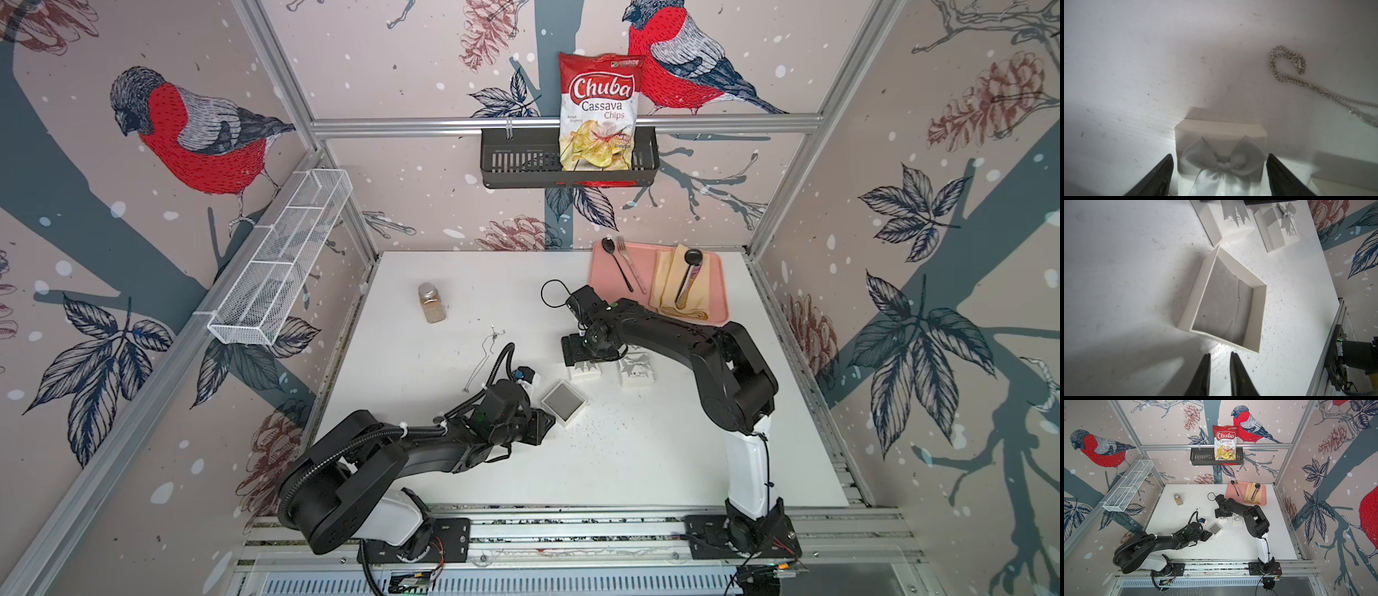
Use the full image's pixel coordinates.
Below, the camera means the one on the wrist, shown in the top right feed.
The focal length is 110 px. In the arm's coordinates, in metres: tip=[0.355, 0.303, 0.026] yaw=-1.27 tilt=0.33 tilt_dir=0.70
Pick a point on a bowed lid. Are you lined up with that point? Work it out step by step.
Bowed lid: pixel (1220, 129)
Where the gripper would land: (1221, 159)
Gap right in the image ≈ -0.001 m
Gap up in the image ≈ 0.025 m
Image right, in the arm's axes = (cos(yaw), sin(yaw)) = (cos(-1.27), sin(-1.27)) = (0.296, -0.955)
Image up, in the arm's axes = (-sin(yaw), cos(yaw)) = (0.955, 0.296)
Move = gap right × image right + gap up × image up = -0.001 × (0.296, -0.955) + 0.025 × (0.955, 0.296) = (0.024, 0.008) m
Goal = tip + move = (0.355, 0.303) + (0.024, 0.008) = (0.379, 0.311) m
Distance to move = √(0.024² + 0.008²) = 0.025 m
Lined up (within 0.02 m)? 0.025 ≥ 0.02, so no
